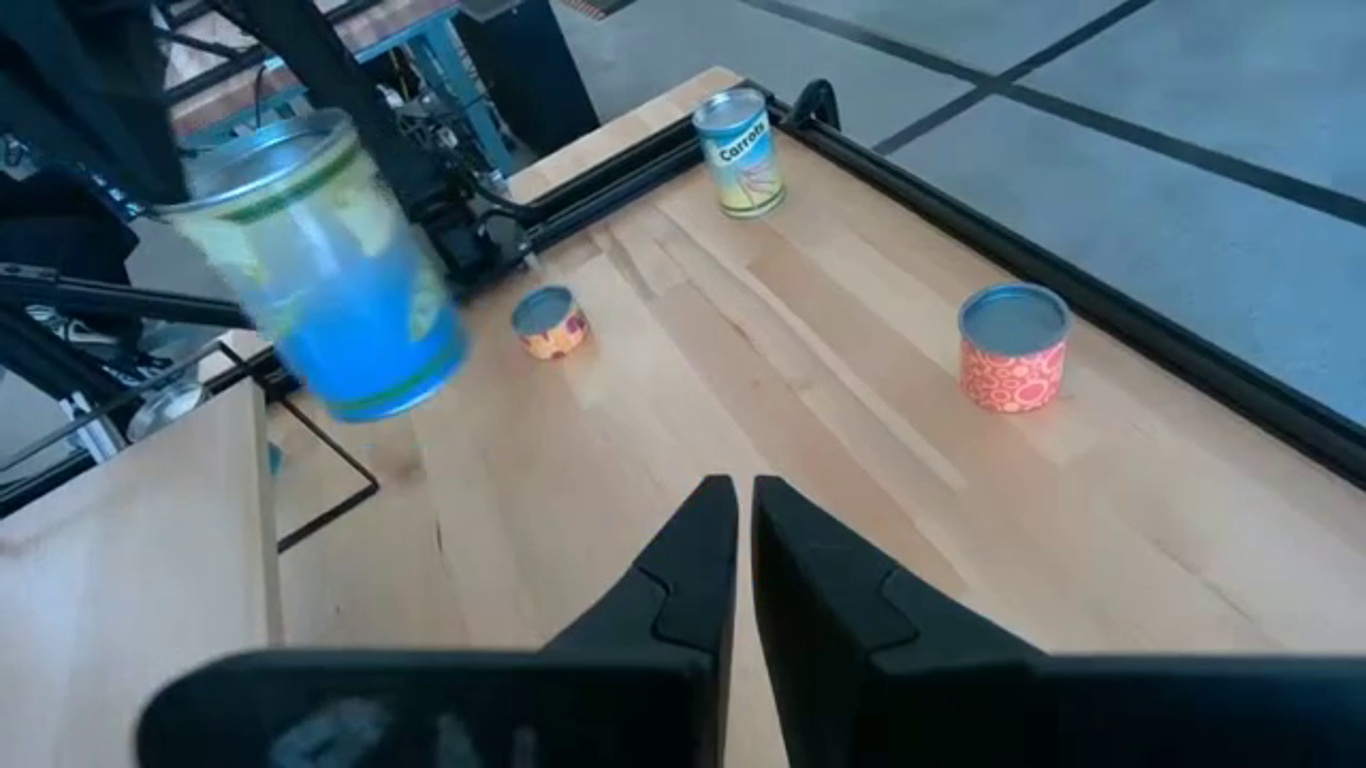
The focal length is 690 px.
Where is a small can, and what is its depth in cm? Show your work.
Pixel: (728, 118)
Endpoints: (723, 92), (762, 211)
Size in the image = sqrt((762 - 723)^2 + (211 - 92)^2) = 125 px
Actual size ≈ 11.6 cm
Distance from the camera = focal length * actual size / size in the image = 690 * 11.6 / 125 = 64.0 cm
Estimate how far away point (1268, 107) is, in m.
1.804
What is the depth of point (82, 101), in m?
0.212
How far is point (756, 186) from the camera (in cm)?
65.6
